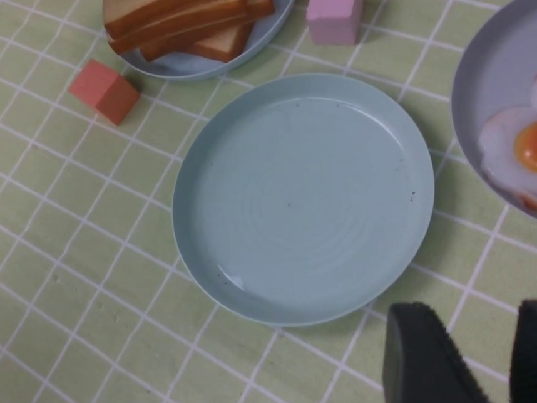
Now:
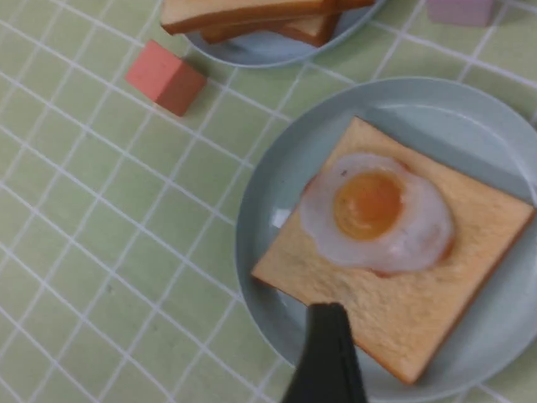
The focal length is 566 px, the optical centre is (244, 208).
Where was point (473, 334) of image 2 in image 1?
[363, 272]
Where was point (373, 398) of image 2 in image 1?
[287, 330]
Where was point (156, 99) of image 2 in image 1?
[97, 104]
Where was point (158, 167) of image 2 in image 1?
[99, 168]
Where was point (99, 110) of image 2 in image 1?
[45, 126]
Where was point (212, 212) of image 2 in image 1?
[147, 200]
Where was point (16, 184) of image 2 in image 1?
out of view
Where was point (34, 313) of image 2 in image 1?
out of view
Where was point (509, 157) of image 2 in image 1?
[381, 135]
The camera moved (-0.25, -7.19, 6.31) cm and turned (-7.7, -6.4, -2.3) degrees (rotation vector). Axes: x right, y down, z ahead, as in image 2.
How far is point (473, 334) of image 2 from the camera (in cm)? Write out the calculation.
In image 1: (363, 272)
Lens distortion: small
Without the rotation = (363, 272) rotated by (7.7, 6.4, 2.3) degrees = (429, 202)
Parallax in y = 202 − 334 = -132 px
Pixels from centre = 202 − 208 = -6 px
Depth = (focal length × move down − pixels from centre × move ahead) / parallax = (566 × (-7.19) − (-6) × 6.31) / (-132) = (-4069.54 − (-37.86)) / (-132) = -4031.68 / (-132) = 30.5 cm
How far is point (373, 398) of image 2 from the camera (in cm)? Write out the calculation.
In image 1: (287, 330)
Lens distortion: small
Without the rotation = (287, 330) rotated by (7.7, 6.4, 2.3) degrees = (347, 256)
Parallax in y = 256 − 398 = -142 px
Pixels from centre = 256 − 208 = 48 px
Depth = (focal length × move down − pixels from centre × move ahead) / parallax = (566 × (-7.19) − 48 × 6.31) / (-142) = (-4069.54 − 302.88) / (-142) = -4372.42 / (-142) = 30.8 cm
